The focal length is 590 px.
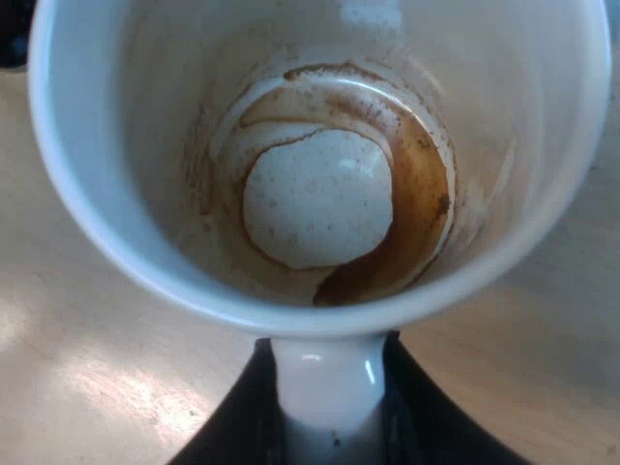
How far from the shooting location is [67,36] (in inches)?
3.56

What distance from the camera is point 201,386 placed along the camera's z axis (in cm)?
29.2

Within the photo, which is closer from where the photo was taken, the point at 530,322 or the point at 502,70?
the point at 502,70

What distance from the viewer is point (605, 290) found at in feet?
0.928

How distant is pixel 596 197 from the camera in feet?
0.947

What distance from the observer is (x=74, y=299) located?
12.04 inches

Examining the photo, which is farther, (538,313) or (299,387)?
(538,313)

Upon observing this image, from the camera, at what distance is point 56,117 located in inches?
3.39

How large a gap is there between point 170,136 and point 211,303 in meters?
0.059

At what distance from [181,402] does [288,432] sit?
221 millimetres

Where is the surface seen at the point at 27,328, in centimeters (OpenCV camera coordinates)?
(-14.9, 4.4, 30.6)

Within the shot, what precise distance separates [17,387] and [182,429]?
0.089 metres

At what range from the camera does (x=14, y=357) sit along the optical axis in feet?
0.999

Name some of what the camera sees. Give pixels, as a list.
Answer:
- mug (320, 194)

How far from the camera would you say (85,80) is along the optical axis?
0.315 feet

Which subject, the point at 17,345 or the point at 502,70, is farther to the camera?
the point at 17,345

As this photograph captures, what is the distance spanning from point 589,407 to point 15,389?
11.05 inches

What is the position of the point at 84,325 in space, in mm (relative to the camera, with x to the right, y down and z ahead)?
(-119, 42, 303)
